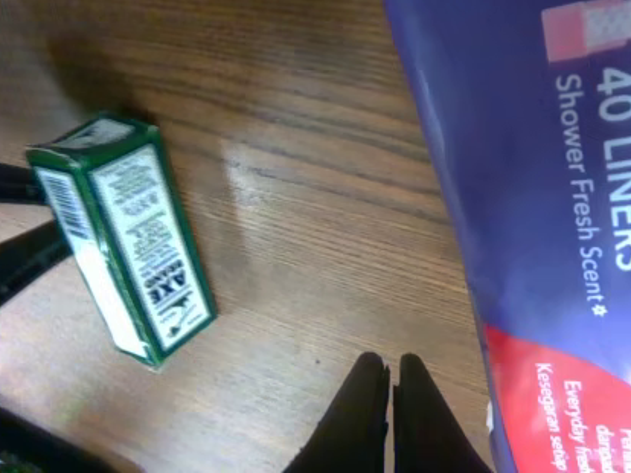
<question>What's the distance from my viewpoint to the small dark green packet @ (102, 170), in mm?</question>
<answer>About 163 millimeters from the camera.</answer>
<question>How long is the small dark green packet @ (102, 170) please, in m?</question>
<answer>Probably 0.094 meters.</answer>
